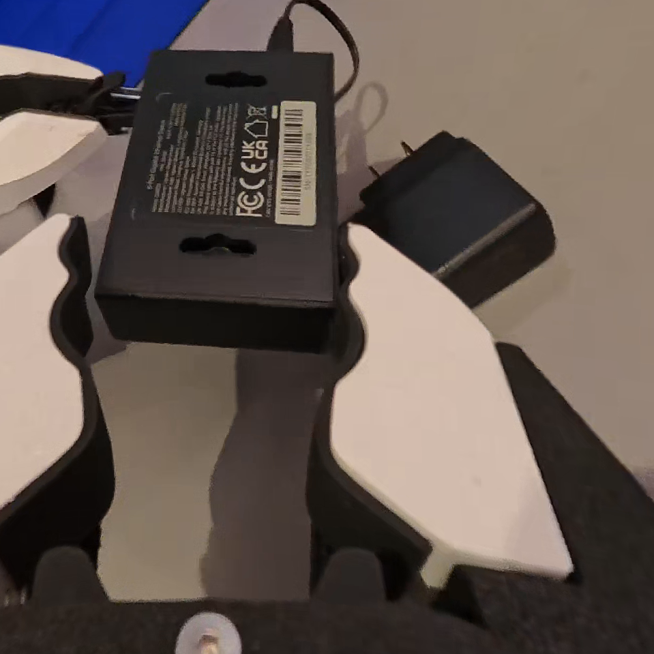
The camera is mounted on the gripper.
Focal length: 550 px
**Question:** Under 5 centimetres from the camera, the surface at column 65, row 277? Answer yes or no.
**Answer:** no

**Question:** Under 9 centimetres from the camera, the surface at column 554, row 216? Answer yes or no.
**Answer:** no

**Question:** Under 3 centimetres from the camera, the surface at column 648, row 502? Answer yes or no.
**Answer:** no

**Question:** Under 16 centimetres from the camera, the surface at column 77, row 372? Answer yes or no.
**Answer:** yes

